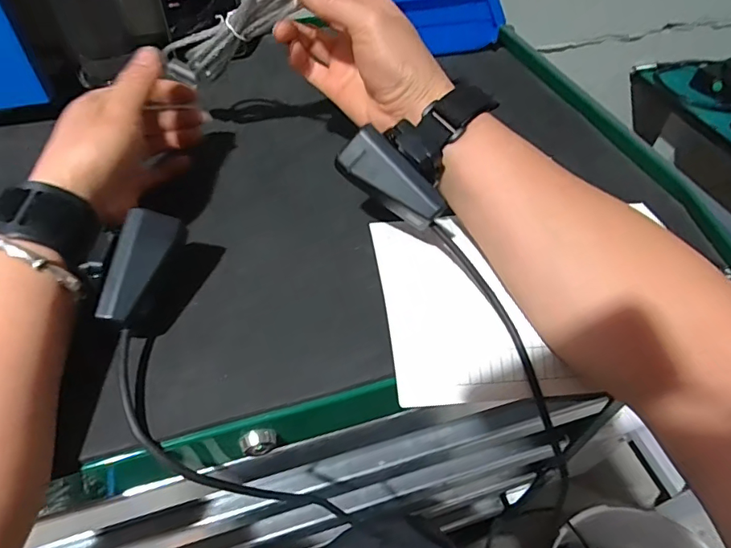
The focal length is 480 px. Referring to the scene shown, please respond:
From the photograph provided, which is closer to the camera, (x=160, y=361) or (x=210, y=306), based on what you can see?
(x=160, y=361)

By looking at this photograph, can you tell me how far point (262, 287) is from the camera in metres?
0.315

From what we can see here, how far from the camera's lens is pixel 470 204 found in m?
0.300

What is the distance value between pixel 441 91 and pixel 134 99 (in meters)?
0.189

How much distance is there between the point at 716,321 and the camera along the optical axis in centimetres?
23.6

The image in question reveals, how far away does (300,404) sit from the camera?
0.869 ft

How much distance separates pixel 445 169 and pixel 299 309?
0.128 metres

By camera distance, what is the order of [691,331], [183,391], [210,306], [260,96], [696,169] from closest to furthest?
[691,331] < [183,391] < [210,306] < [260,96] < [696,169]

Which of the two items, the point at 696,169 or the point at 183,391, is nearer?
the point at 183,391

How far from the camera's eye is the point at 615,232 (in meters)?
0.257

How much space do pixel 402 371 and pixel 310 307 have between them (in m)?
0.073

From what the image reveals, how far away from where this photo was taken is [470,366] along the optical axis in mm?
280

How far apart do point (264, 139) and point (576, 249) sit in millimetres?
289

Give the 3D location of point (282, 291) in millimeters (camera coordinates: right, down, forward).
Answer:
(-55, 11, 313)

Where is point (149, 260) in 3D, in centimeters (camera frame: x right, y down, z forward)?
(-12.3, -0.8, 26.9)

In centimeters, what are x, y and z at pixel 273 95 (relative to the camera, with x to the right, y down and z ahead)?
(-9.2, -17.6, 46.8)

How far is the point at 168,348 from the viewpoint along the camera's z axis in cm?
27.8

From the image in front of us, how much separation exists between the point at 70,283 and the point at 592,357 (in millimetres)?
284

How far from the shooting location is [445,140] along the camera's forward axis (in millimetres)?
294

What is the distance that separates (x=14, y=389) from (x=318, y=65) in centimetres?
27.9

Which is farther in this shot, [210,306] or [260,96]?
[260,96]

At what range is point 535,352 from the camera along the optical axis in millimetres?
288

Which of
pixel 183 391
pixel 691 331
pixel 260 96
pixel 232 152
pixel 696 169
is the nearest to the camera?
pixel 691 331
